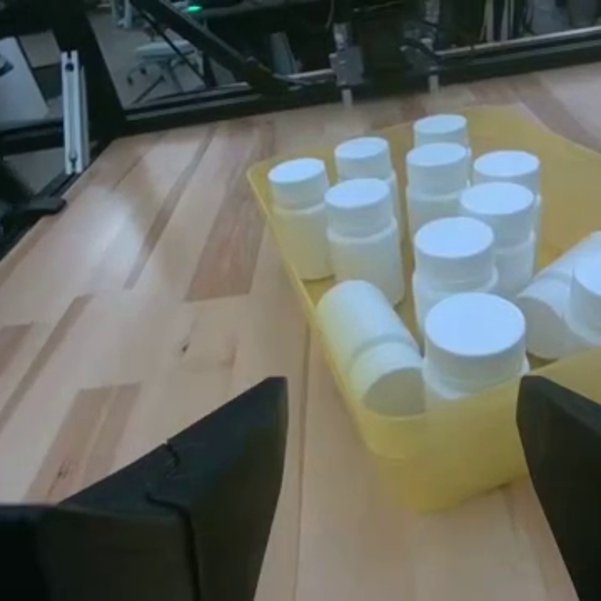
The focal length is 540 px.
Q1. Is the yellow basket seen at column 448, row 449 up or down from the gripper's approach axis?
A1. Shift down.

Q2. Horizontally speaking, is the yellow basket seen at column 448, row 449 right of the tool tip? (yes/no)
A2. Yes

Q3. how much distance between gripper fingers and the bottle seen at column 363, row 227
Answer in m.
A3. Close to 0.189 metres.

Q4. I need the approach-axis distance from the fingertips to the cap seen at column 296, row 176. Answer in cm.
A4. 23.7 centimetres.

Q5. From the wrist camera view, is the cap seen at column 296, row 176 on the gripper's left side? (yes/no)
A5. Yes

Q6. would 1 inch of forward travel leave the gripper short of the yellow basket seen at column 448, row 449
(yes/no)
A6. Yes

